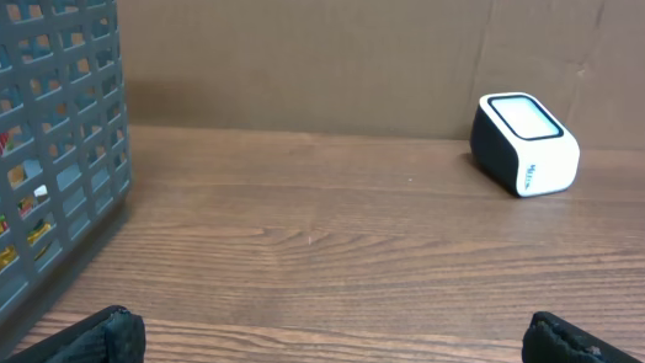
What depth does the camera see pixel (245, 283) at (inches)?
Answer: 13.4 inches, roughly.
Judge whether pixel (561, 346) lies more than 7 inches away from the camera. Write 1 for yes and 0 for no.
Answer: 0
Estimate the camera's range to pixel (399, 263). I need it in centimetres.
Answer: About 36.5 centimetres.
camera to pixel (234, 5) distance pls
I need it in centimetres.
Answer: 56.2 centimetres from the camera.
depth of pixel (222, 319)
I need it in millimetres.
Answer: 306 millimetres or so.
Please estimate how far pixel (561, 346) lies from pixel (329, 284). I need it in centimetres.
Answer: Close to 27.1 centimetres.
